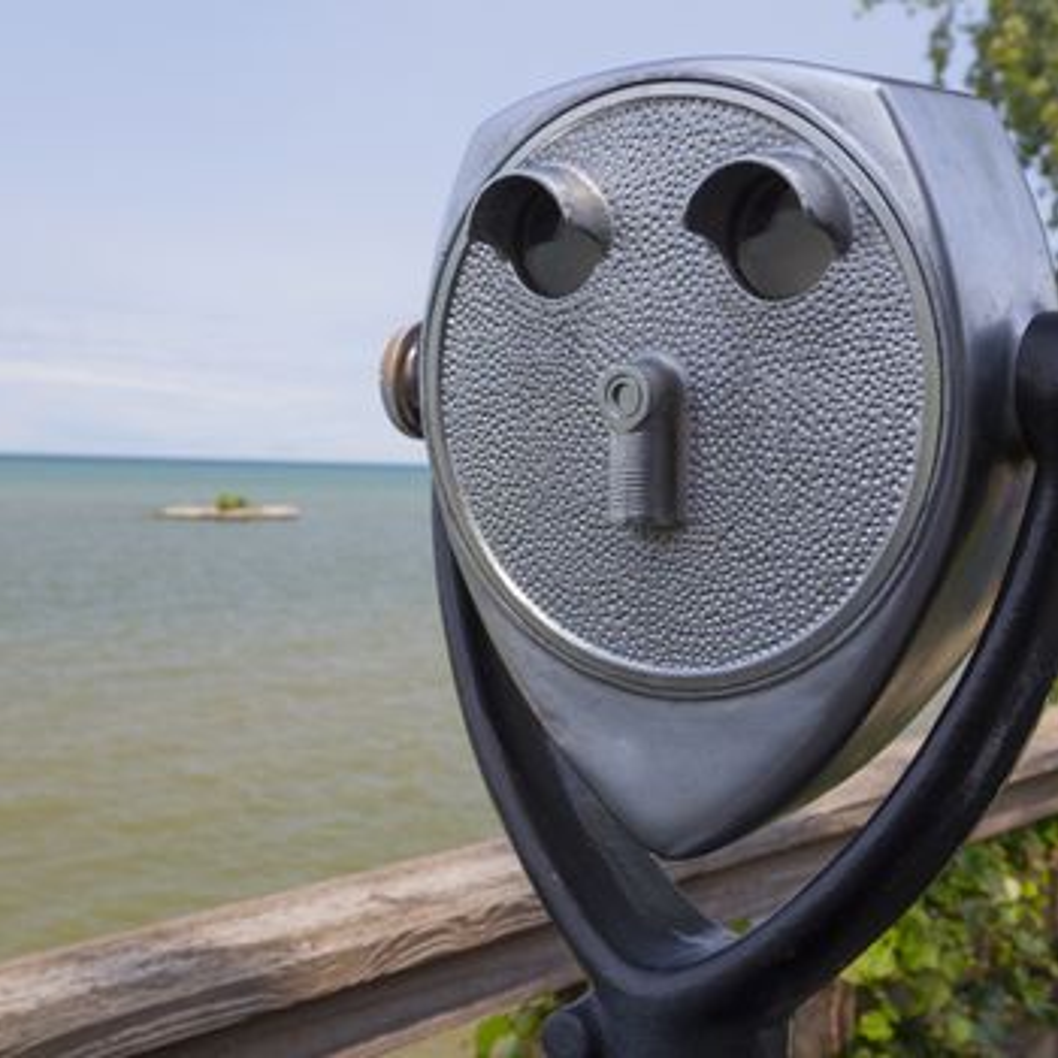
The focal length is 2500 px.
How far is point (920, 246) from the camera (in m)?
1.19
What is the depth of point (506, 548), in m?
1.36
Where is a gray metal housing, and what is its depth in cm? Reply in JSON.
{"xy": [953, 518], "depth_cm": 119.9}
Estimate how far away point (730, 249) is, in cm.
124.9
